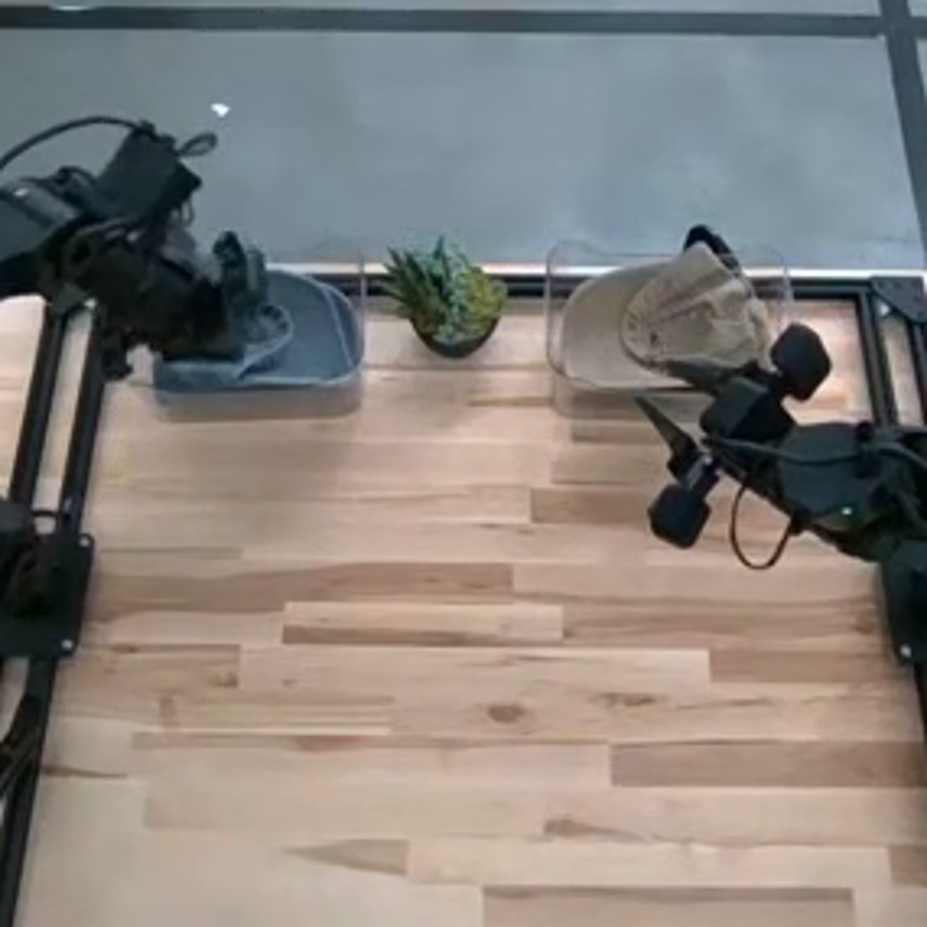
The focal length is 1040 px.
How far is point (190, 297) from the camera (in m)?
0.892
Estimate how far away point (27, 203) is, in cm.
74.5
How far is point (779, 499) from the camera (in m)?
0.753
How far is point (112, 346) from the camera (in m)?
0.920
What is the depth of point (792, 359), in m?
0.771
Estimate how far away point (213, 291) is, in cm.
89.1
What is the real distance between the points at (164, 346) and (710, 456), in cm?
49.3
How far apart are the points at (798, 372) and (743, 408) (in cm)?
8.7
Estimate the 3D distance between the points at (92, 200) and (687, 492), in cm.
50.3
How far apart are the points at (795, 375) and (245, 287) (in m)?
0.446
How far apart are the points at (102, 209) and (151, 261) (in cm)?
7.4
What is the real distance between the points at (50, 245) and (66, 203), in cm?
3.5
